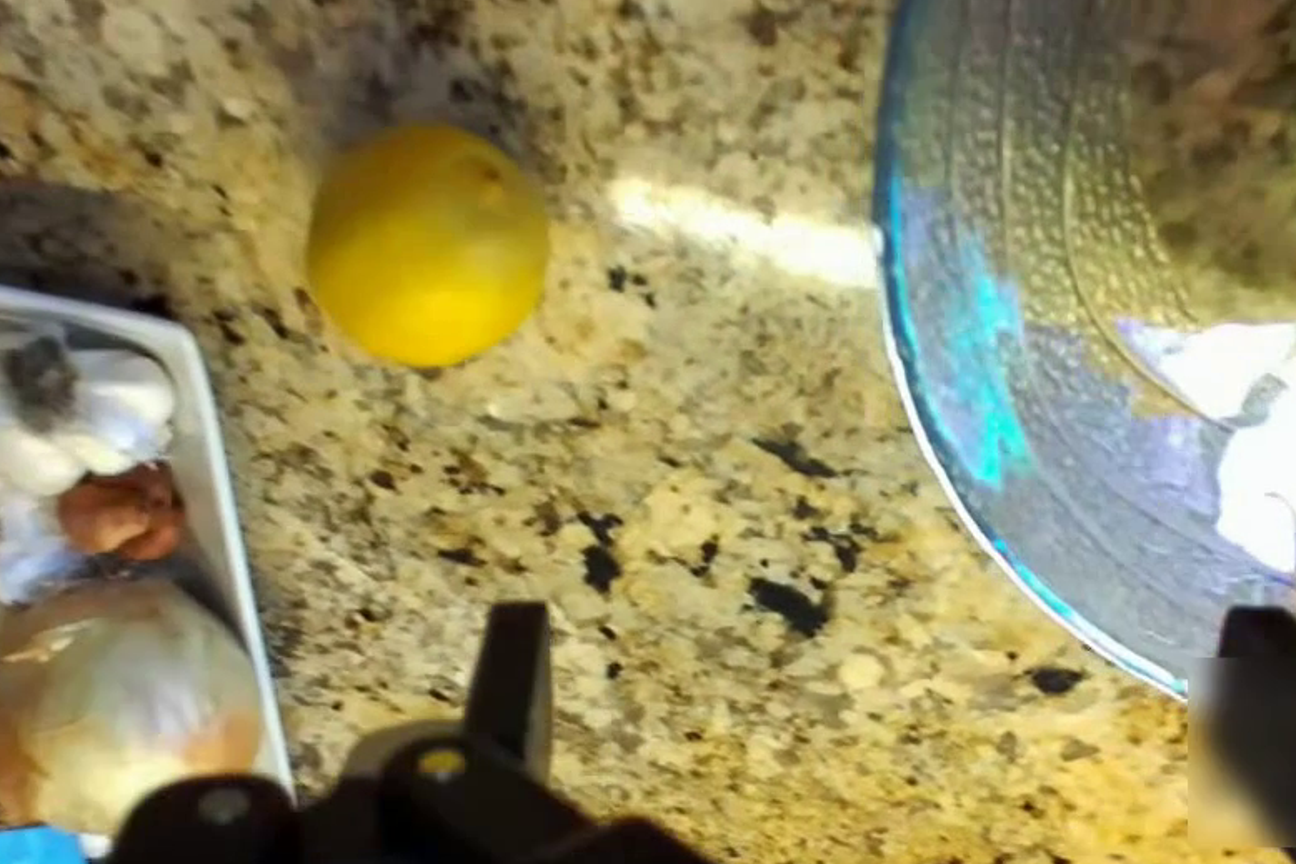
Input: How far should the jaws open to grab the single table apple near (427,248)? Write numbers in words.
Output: Six centimetres.
